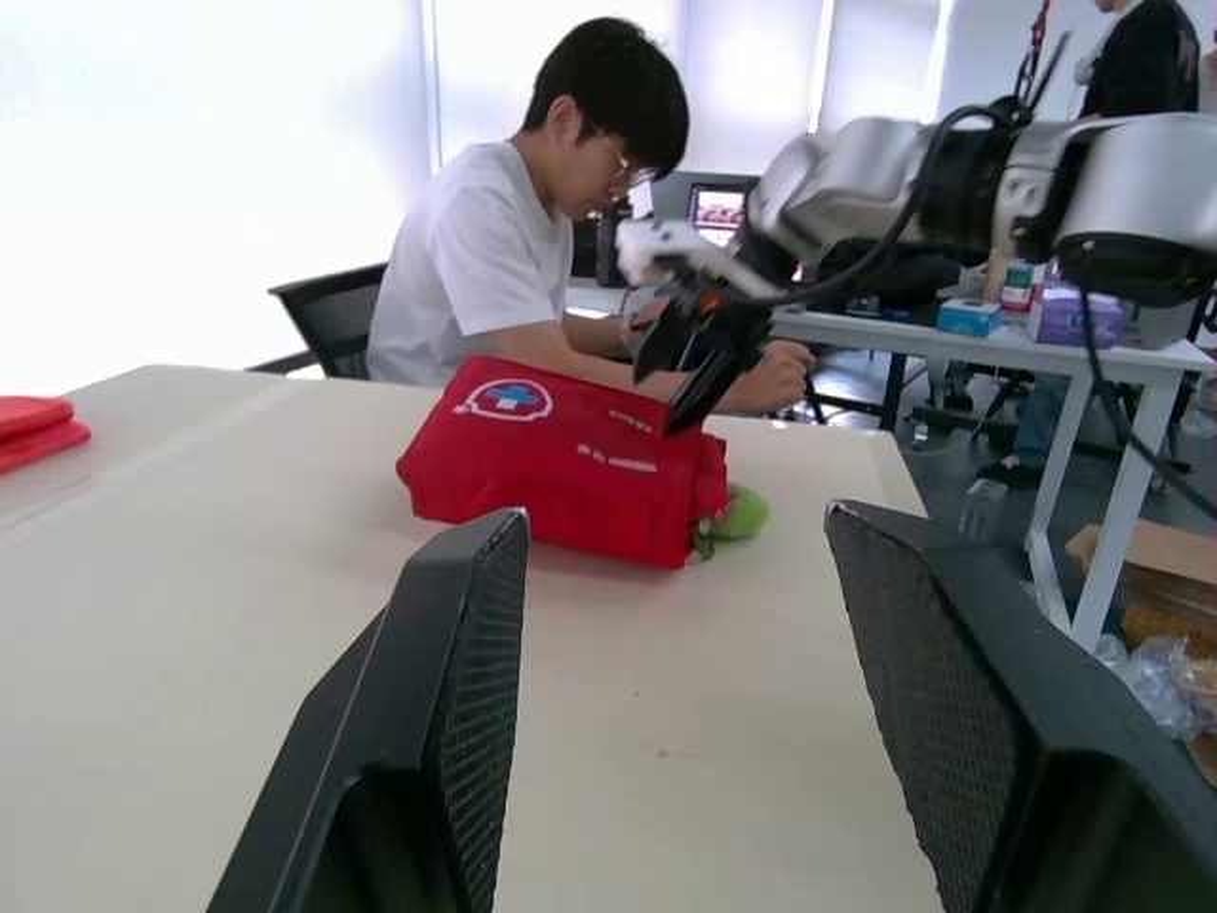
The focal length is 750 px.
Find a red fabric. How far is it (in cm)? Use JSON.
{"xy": [573, 451], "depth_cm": 43.9}
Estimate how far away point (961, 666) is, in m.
0.065
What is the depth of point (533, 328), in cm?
90.9
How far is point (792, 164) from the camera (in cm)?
40.7
